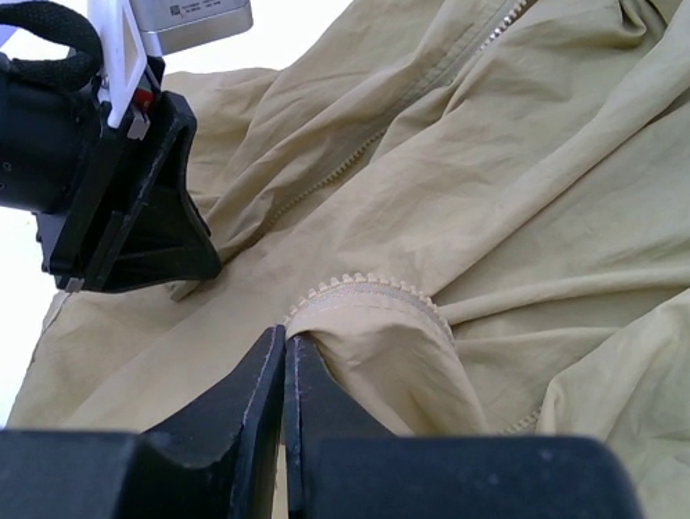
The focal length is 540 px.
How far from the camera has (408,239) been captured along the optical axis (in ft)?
0.91

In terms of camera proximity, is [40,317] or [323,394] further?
[40,317]

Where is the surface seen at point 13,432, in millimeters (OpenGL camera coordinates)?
(-21, -11, -32)

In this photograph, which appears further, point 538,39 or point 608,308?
point 538,39

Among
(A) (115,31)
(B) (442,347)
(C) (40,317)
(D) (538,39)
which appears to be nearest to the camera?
(B) (442,347)

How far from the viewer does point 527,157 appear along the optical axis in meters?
0.27

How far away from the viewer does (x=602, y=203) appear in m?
0.24

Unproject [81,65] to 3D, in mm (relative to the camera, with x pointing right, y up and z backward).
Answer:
(-104, 76, -208)

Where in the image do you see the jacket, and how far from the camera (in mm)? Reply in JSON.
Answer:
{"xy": [531, 190], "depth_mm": 248}

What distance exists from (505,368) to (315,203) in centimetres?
15.0

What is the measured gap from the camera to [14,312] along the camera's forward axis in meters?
0.39

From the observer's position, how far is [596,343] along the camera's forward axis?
213 mm

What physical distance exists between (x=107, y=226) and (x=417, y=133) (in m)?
0.17

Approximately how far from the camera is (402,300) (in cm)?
14.9

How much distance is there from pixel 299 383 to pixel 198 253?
205mm

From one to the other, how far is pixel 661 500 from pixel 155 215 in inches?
8.91

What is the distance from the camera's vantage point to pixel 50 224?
23.2cm

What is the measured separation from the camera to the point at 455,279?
261 mm
